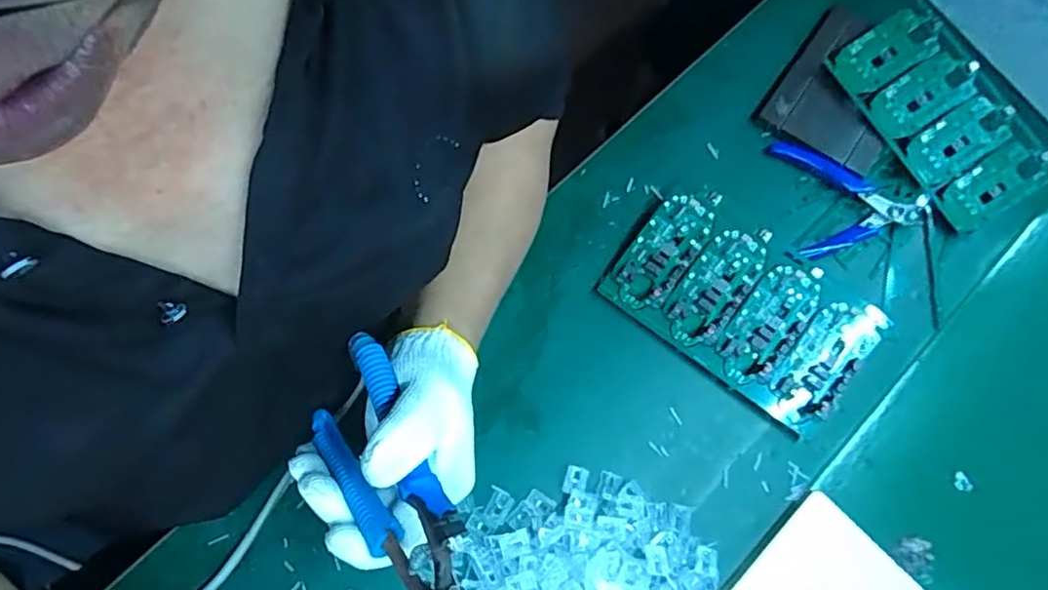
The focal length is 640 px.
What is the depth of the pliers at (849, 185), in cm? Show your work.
Opposite edges: (765, 147), (928, 218)
True span across the line of sight ≈ 14.0 cm
Apparent span = √((928 - 765)² + (218 - 147)²) = 178 px
Distance = focal length · true span / apparent span = 640 · 14.0 / 178 = 50.3 cm
